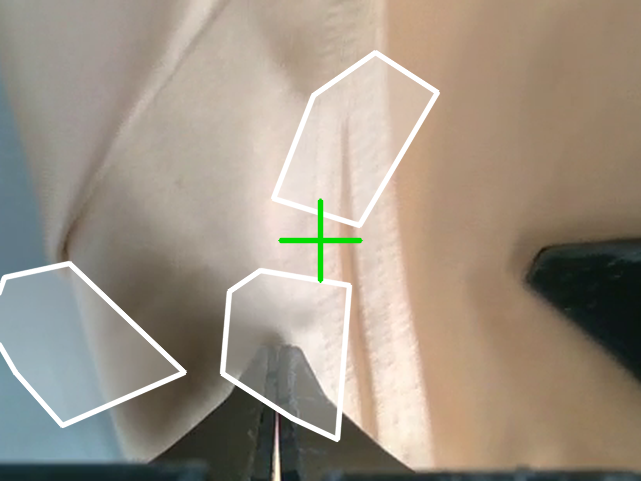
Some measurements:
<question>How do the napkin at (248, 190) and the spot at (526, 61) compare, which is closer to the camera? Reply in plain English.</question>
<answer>the napkin at (248, 190)</answer>
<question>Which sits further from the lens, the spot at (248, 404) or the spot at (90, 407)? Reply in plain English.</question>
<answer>The spot at (90, 407), it's more distant.</answer>
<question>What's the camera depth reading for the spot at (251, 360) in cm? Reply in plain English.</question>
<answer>The camera is 13.3 cm from the spot at (251, 360).</answer>
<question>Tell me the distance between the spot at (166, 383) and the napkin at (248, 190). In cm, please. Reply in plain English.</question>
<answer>I'd say 4.6 cm.</answer>
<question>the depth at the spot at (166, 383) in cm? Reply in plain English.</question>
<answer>13.1 cm or so.</answer>
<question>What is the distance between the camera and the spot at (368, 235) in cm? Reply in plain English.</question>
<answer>Close to 14.6 cm.</answer>
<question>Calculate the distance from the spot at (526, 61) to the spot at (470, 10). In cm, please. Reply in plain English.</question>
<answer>I'd say 2.0 cm.</answer>
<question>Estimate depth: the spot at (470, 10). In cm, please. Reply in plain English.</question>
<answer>Close to 14.6 cm.</answer>
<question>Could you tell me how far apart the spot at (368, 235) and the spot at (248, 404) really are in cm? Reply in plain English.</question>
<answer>Straight line: 5.7 cm.</answer>
